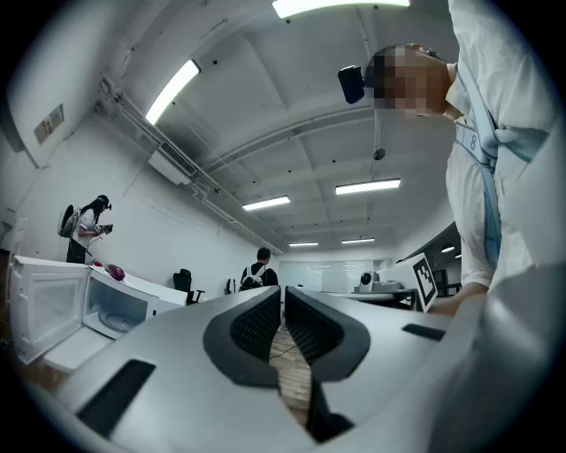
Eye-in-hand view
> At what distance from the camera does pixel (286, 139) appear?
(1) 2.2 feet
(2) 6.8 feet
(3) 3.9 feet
2
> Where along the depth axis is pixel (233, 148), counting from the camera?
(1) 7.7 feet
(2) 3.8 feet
1
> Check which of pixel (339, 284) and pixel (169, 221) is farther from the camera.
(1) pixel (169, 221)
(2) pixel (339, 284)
2
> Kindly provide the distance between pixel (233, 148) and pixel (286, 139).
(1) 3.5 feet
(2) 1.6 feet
1
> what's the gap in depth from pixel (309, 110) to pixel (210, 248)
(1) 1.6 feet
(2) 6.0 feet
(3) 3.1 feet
2
